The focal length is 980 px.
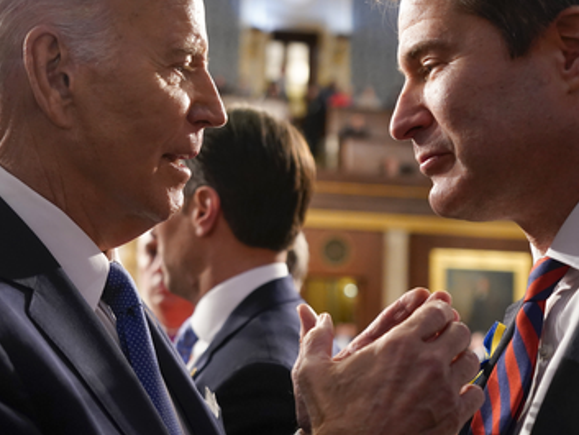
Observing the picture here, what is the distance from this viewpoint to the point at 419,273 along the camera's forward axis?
13.4 metres

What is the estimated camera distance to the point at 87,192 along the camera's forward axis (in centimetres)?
165

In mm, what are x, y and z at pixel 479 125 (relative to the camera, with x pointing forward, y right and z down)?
(1690, 323, -157)

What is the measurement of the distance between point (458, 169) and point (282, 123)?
116 centimetres

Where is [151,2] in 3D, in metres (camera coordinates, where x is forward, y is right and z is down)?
(1.68, -0.24, -0.37)

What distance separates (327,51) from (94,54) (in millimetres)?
15522

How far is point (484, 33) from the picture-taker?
1.70 metres

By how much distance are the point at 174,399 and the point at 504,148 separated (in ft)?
2.37

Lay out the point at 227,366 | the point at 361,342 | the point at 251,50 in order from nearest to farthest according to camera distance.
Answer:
the point at 361,342 < the point at 227,366 < the point at 251,50

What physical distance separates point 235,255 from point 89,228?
3.56ft

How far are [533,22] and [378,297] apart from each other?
466 inches

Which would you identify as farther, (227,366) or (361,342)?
(227,366)

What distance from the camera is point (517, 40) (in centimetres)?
168

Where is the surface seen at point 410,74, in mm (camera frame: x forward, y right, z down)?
(1844, 226, -267)

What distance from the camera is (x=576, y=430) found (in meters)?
1.40

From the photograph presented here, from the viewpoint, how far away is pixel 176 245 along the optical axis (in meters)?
2.83

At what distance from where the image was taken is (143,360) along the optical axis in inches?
64.4

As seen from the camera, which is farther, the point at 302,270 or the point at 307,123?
the point at 307,123

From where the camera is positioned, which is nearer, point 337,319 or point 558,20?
point 558,20

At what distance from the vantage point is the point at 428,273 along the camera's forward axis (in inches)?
528

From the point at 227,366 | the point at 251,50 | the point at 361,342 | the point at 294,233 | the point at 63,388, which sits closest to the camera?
the point at 63,388

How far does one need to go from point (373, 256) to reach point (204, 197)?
10.7 meters

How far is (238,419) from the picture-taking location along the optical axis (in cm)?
220
